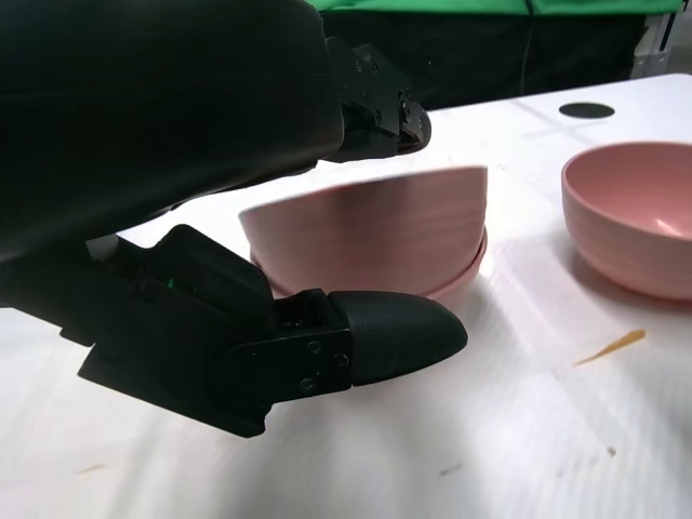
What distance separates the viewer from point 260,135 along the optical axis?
7.2 cm

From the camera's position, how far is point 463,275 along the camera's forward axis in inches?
7.59

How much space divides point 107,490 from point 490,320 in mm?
204

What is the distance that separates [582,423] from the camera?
187 millimetres

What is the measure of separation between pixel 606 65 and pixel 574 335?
0.876m

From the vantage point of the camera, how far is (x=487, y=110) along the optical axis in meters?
0.543

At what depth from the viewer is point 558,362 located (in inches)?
8.47

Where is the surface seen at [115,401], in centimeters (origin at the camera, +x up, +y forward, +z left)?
(-7.4, 22.0, 12.3)

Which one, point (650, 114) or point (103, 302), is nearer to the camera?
point (103, 302)

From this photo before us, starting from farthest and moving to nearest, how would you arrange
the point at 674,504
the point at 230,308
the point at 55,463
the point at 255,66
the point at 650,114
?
the point at 650,114 → the point at 55,463 → the point at 674,504 → the point at 230,308 → the point at 255,66

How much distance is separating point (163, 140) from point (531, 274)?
25.7 cm

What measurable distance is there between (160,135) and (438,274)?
140 mm

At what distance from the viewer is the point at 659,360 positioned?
0.210m

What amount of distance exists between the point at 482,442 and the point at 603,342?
0.092 m

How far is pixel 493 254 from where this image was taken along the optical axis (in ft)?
0.967

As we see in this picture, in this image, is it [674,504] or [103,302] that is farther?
[674,504]

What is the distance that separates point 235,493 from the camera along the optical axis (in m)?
0.177

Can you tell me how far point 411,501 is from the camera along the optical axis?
0.550 ft

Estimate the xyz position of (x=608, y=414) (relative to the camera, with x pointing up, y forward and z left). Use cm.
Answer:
(-6.9, 19.0, -11.4)

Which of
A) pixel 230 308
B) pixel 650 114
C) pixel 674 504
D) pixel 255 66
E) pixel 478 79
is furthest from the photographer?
pixel 478 79

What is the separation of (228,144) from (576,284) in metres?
0.251

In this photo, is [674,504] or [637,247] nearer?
[674,504]

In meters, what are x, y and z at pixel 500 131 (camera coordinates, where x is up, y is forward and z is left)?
(0.145, 0.482, -0.167)
